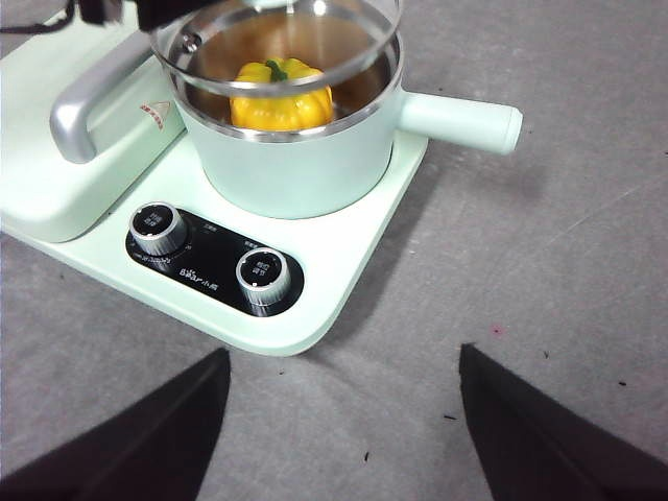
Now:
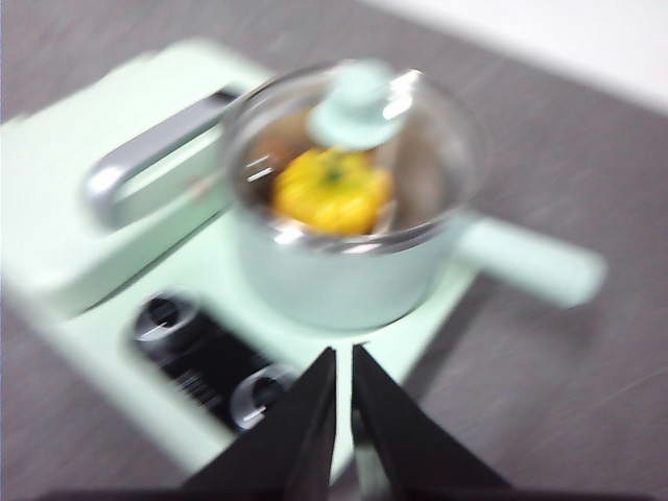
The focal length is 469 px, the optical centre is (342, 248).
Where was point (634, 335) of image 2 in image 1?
[575, 182]
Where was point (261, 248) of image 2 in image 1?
[225, 149]
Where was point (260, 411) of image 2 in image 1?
[254, 286]
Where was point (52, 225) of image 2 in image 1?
[35, 166]
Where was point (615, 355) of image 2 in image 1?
[559, 201]
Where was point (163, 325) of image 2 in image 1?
[156, 233]
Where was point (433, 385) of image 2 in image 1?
[404, 253]
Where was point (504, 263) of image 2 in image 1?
[443, 127]
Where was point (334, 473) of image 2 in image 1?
[325, 324]
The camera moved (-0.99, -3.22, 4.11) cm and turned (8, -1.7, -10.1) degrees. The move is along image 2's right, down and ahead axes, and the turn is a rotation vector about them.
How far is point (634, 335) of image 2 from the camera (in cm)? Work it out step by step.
In image 1: (575, 182)
Lens distortion: small
Without the rotation = (575, 182) rotated by (-8, 1.7, 10.1) degrees = (594, 291)
Shift in y = 291 − 335 = -44 px
Pixels from centre = 291 − 248 = 43 px
Depth = (focal length × move down − pixels from centre × move ahead) / shift = (469 × (-3.22) − 43 × 4.11) / (-44) = (-1510.18 − 176.73) / (-44) = -1686.91 / (-44) = 38.3 cm
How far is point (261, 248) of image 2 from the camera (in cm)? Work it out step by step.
In image 1: (225, 149)
Lens distortion: small
Without the rotation = (225, 149) rotated by (-8, 1.7, 10.1) degrees = (255, 199)
Shift in y = 199 − 248 = -49 px
Pixels from centre = 199 − 248 = -49 px
Depth = (focal length × move down − pixels from centre × move ahead) / shift = (469 × (-3.22) − (-49) × 4.11) / (-49) = (-1510.18 − (-201.39)) / (-49) = -1308.79 / (-49) = 26.7 cm
